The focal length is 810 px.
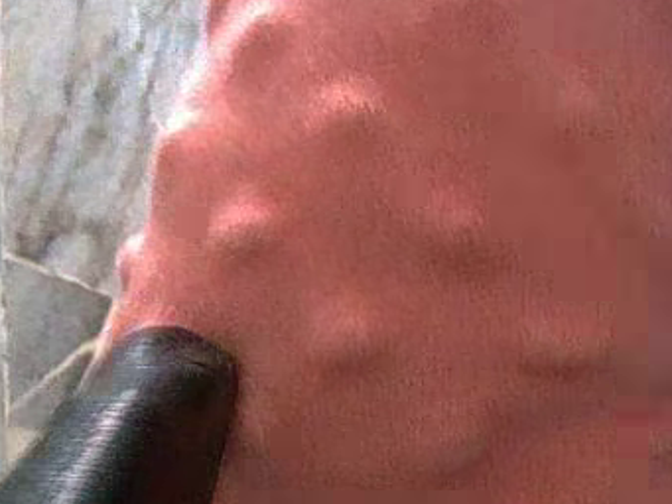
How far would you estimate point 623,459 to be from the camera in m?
0.090

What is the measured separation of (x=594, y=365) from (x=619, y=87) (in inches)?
1.24

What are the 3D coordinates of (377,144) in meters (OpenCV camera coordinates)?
(0.005, -0.012, 0.096)

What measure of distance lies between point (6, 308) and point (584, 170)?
572 millimetres

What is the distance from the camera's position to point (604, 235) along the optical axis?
8.8 cm

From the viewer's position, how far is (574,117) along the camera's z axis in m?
0.088

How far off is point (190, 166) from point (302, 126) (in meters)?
0.018

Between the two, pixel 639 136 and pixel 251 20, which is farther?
pixel 251 20

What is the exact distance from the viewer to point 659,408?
90mm

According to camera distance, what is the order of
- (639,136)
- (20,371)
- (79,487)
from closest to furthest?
(79,487) < (639,136) < (20,371)

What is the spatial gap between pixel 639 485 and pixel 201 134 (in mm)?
72

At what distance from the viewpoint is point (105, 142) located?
0.618 meters

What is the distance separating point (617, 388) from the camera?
0.091 m

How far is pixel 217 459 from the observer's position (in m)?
0.094

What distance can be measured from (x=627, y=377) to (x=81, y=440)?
0.196 ft

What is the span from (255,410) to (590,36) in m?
0.058

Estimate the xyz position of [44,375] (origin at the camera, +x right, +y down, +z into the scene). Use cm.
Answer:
(-19.7, 8.6, 56.5)

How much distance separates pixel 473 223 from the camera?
0.301 ft

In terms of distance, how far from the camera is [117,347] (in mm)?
99

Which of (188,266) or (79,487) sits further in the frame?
(188,266)

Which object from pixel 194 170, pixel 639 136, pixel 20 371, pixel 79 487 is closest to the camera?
pixel 79 487

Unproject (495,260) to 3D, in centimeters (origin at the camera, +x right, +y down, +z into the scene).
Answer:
(1.8, 0.1, 9.1)
